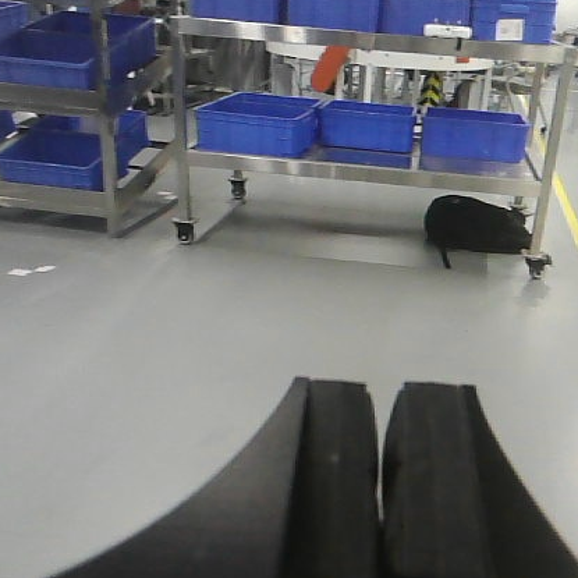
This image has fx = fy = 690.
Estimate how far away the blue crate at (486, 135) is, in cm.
289.4
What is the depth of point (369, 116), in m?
2.937
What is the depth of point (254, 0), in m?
2.518
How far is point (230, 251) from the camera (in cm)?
281.4
